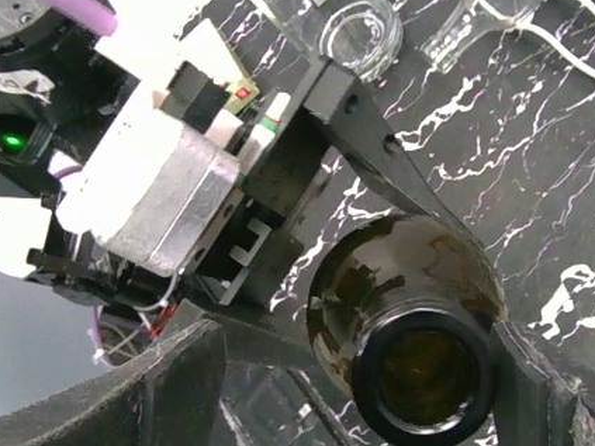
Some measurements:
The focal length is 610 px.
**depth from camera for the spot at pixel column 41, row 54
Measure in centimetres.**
22.5 cm

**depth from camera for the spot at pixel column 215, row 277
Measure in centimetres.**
26.5 cm

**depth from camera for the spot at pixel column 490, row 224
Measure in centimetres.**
46.0 cm

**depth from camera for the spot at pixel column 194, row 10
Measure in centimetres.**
77.5 cm

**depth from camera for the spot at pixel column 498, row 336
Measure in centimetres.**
13.1 cm

